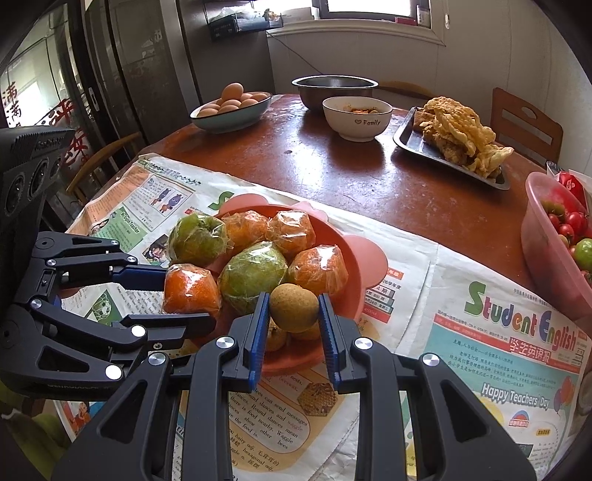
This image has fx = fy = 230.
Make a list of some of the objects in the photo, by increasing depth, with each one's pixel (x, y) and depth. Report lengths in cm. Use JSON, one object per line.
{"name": "green plastic-wrapped fruit", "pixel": [261, 267], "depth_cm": 14.6}
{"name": "green plastic-wrapped fruit", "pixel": [197, 239], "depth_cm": 14.8}
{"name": "white ceramic bowl", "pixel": [350, 126], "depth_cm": 29.6}
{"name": "metal tray", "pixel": [411, 141], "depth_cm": 32.8}
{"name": "stainless steel basin", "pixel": [313, 90], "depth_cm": 36.6}
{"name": "brown egg", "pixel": [234, 91], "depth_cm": 41.1}

